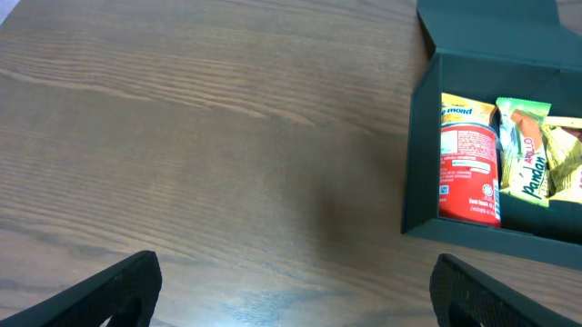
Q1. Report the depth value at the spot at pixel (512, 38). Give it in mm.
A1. 362 mm

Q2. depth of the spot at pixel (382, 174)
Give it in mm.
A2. 338 mm

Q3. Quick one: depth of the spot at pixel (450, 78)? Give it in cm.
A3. 33.5 cm

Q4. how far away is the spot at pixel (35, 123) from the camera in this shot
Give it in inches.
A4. 15.0 in

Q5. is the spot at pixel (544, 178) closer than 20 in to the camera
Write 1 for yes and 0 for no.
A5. 1

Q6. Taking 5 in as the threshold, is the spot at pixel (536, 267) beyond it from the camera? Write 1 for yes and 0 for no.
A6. 1

